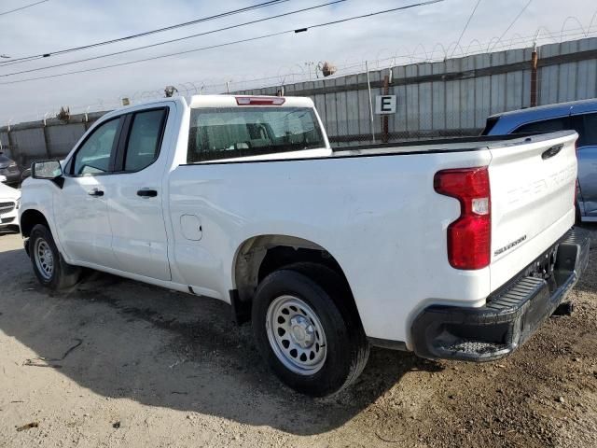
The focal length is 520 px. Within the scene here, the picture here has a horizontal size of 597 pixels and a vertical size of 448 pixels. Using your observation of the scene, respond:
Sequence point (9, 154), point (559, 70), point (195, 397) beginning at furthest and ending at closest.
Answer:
point (9, 154) → point (559, 70) → point (195, 397)

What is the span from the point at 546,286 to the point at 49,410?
320 centimetres

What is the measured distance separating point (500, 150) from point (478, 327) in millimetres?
860

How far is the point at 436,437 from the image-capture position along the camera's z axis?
2.87 m

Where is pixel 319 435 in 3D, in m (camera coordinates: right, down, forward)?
(0.12, 1.21, 2.98)

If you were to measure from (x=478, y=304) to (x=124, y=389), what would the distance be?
249cm

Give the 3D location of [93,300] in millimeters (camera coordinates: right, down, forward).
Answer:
(-2214, 822, 5641)

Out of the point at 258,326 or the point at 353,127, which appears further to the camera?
the point at 353,127

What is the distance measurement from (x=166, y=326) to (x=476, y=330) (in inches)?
121

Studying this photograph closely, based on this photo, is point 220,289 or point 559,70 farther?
point 559,70

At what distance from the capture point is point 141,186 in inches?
165

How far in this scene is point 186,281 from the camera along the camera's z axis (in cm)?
409

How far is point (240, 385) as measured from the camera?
3.59 metres

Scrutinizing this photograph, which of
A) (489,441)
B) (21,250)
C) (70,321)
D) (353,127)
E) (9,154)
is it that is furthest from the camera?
(9,154)

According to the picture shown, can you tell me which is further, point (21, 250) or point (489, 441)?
point (21, 250)

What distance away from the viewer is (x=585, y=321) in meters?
4.15

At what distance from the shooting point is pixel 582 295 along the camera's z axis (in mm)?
4684

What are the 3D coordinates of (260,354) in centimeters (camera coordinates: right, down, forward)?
(-26, 90, 362)

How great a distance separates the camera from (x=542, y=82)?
10430 mm

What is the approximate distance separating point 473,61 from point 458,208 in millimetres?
9773

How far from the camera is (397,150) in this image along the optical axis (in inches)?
171

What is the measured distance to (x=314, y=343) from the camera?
10.8 ft

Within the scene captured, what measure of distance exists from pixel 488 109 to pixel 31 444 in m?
10.5
